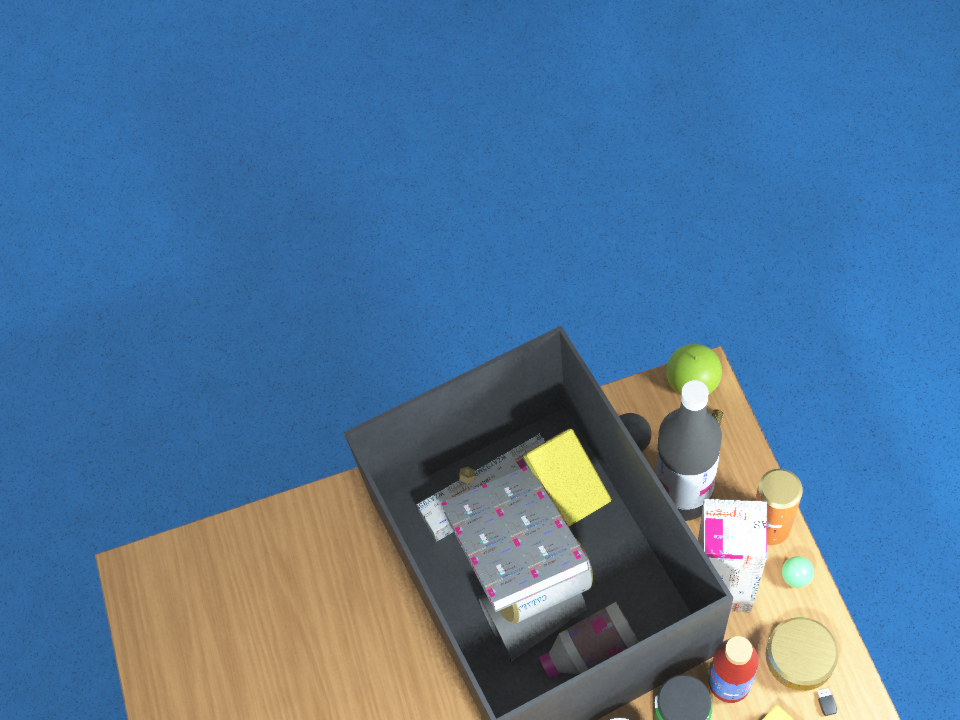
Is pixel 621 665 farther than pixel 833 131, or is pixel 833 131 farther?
pixel 833 131

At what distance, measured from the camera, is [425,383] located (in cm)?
292.3

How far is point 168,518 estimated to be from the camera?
2826mm

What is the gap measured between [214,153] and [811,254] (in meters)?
1.414

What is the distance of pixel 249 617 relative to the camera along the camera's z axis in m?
1.785

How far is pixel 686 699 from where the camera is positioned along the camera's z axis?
61.89 inches

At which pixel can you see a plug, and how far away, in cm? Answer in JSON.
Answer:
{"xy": [827, 702], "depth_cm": 166.0}

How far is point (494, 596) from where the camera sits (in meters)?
1.557

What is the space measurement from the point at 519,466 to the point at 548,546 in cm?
23.0

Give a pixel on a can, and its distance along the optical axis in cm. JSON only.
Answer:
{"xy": [801, 653], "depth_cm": 166.5}

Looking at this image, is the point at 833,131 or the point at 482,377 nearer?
the point at 482,377

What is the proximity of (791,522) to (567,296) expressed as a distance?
1.338 m

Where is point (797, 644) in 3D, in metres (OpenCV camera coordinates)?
(0.389, 0.348, 1.671)

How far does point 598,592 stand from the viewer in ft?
5.764

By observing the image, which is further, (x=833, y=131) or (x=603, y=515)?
(x=833, y=131)

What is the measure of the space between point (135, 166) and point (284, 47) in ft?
1.581

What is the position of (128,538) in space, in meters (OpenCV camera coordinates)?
(-0.724, 0.368, 2.812)

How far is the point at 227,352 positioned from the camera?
3002 millimetres

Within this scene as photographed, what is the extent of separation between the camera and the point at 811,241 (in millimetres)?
3006
